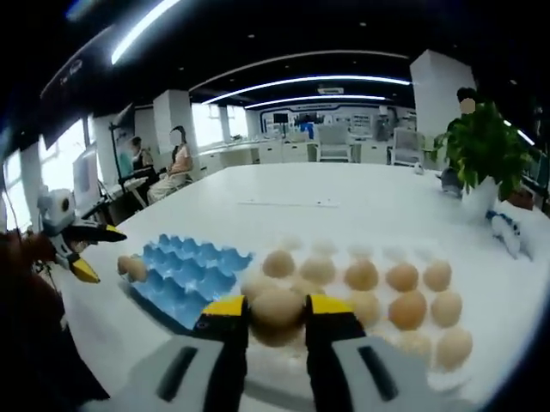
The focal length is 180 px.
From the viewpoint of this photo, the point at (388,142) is 224.3 cm away.
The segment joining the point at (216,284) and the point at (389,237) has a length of 31.5 cm.
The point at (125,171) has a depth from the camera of 132.0 cm.
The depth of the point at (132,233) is 43.6 cm.
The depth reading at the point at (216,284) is 22.3 cm.
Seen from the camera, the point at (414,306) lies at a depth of 11.7 cm.
